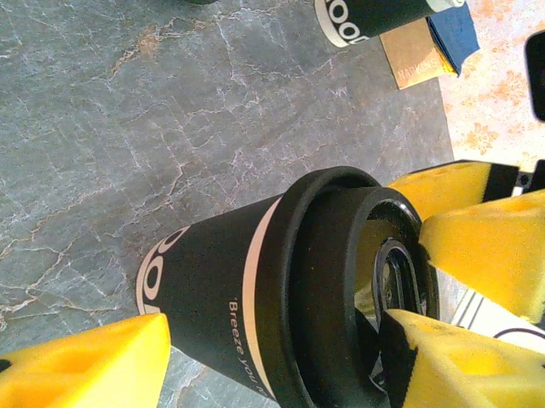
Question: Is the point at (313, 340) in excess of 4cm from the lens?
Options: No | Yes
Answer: Yes

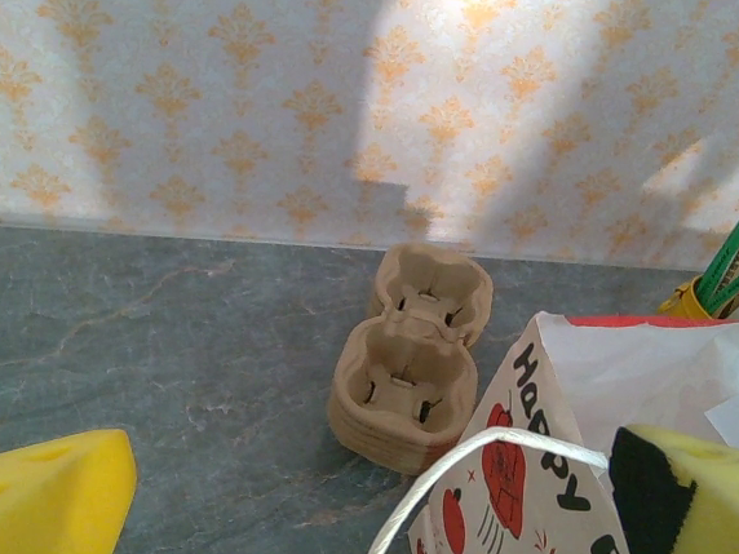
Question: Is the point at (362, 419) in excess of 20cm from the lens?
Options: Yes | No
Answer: Yes

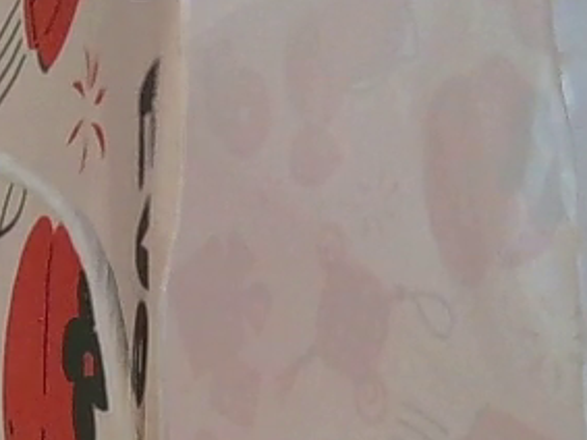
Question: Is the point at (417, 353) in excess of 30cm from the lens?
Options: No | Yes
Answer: No

